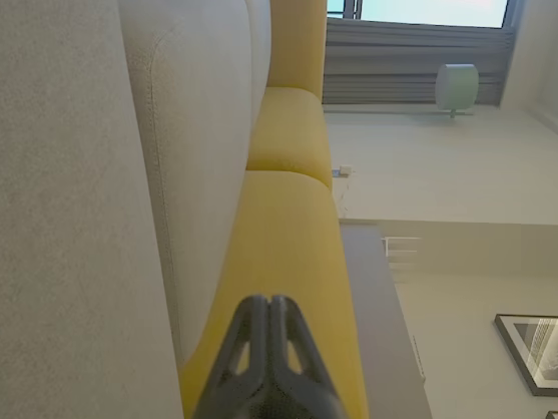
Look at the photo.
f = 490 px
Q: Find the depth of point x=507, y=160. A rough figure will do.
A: about 2.9 m
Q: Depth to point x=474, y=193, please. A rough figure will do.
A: about 2.5 m
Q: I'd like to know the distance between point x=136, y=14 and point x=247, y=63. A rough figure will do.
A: about 0.9 m
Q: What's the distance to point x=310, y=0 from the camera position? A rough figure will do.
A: about 2.8 m
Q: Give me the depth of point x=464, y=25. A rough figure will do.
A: about 3.9 m
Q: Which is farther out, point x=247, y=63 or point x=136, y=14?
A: point x=247, y=63
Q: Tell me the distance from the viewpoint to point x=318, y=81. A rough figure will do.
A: about 2.9 m
